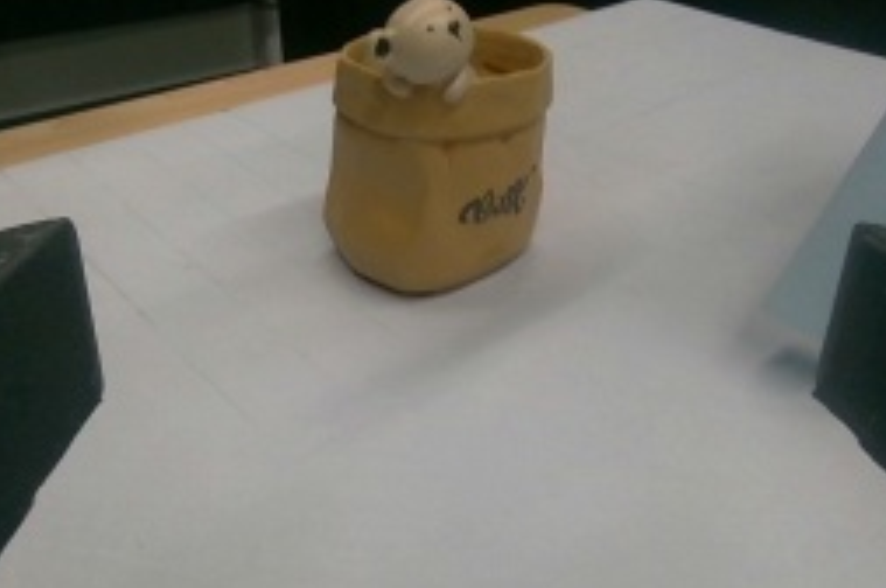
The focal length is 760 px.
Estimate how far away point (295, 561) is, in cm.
18.5
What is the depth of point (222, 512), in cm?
19.6
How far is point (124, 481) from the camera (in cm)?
20.4
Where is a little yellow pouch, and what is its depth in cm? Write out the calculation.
Location: (435, 173)
Edges: (421, 295), (452, 3)
Size in pixels = √((452 - 421)² + (295 - 3)²) = 294 px
Physical size ≈ 9.9 cm
Distance from the camera = focal length × physical size / size in pixels = 760 × 9.9 / 294 = 25.6 cm
